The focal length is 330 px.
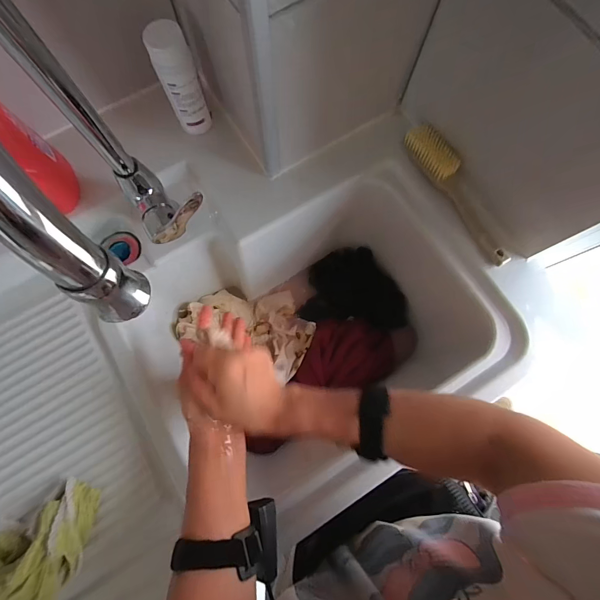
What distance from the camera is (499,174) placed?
0.44 m

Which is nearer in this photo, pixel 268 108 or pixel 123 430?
pixel 268 108

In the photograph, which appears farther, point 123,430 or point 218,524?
point 123,430

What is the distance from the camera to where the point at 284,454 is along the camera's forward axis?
0.57 metres

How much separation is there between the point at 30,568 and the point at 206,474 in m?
0.23

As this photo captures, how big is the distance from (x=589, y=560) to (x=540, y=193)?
1.263 feet

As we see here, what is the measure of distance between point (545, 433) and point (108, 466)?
47.9 centimetres

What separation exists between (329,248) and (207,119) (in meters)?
0.30

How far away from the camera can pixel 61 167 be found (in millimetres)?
444

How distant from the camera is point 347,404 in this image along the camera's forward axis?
1.057 ft

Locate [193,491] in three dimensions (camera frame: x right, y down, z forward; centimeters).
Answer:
(-10.3, 18.5, 32.1)

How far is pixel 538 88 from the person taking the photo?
356 millimetres

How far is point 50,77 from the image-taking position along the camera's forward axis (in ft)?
0.80

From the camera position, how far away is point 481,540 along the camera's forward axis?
0.919 ft

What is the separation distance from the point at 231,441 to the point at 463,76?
1.693 ft

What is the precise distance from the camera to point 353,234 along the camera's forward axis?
60.0 cm

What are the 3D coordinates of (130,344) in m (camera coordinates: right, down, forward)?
(-0.235, 0.062, 0.460)

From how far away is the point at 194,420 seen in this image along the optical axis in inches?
13.50

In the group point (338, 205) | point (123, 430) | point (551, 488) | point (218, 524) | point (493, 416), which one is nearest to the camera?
point (551, 488)

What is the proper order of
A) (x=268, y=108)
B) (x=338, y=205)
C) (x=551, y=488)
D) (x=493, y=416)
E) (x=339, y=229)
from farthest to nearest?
(x=339, y=229), (x=338, y=205), (x=268, y=108), (x=493, y=416), (x=551, y=488)

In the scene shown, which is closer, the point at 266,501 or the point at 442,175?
the point at 266,501

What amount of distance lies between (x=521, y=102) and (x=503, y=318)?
259 mm

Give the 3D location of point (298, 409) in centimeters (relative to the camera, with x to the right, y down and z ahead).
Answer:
(-0.2, 11.0, 33.2)
